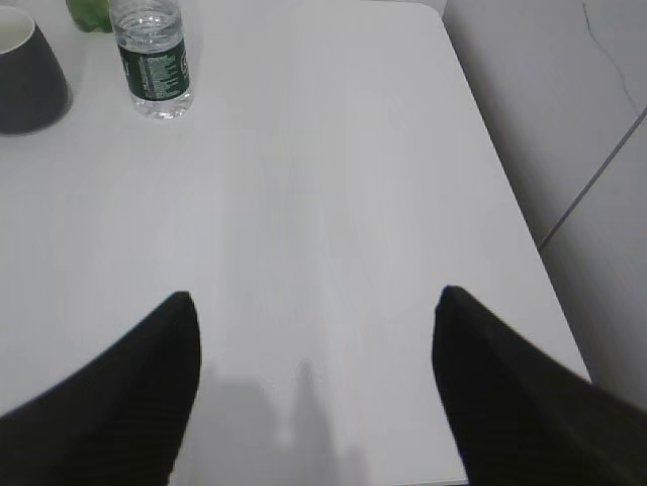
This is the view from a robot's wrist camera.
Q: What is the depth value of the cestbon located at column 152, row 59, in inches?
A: about 16.4 inches
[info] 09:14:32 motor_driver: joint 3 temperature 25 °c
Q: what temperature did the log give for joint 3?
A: the log gave 25 °c for joint 3.
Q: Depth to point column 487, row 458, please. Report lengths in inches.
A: about 3.6 inches
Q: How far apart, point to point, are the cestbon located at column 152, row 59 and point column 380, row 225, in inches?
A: about 9.3 inches
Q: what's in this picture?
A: a mostly empty white tabletop with a clear, green-labelled bottle and a dark cup-like object near the top left, and two dark gripper fingers at the bottom.
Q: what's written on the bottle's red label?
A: the label is green, not red.
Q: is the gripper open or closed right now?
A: it's open.
